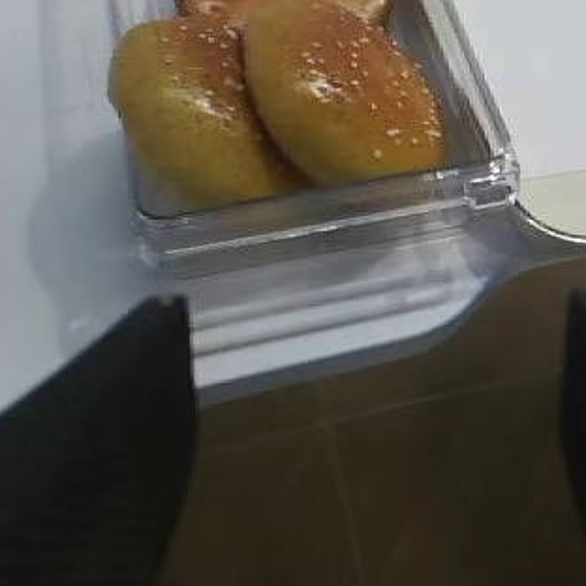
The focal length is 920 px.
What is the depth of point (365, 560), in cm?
114.5
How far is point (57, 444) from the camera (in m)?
0.080
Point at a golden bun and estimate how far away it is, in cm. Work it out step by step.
Location: (177, 91)
Edges: (131, 147), (247, 94)
Span in the image = √((247 − 131)² + (147 − 94)²) = 128 px
Physical span ≈ 4.2 cm
Distance = focal length × physical span ÷ span in the image = 920 × 4.2 ÷ 128 = 30.2 cm
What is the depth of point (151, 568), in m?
0.103
